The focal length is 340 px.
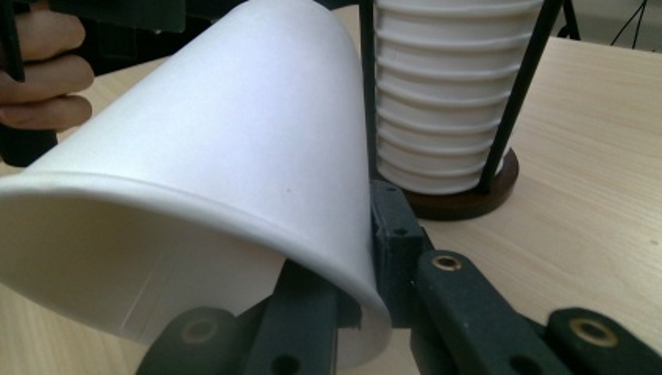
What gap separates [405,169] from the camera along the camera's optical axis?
18.8 centimetres

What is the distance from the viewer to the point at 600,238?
0.18m

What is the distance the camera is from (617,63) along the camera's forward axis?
35.0 centimetres

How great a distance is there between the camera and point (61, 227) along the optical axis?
0.09m

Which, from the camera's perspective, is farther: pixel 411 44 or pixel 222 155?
pixel 411 44

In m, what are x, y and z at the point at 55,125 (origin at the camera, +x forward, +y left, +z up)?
(0.166, 0.135, 0.030)

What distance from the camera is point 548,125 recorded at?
264mm

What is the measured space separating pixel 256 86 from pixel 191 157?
1.15 inches

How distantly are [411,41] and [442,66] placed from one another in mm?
17

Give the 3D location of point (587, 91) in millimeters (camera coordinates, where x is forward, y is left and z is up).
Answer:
(306, -234, 87)

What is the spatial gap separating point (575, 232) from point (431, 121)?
10.0cm

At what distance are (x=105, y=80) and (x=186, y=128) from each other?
0.42m

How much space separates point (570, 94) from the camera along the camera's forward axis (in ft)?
0.99

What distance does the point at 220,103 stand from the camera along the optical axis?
73 mm

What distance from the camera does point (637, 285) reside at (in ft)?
0.51

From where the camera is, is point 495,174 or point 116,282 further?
point 495,174

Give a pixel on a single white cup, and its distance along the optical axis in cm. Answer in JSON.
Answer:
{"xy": [219, 157], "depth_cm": 6.3}

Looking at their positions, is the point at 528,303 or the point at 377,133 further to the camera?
the point at 377,133
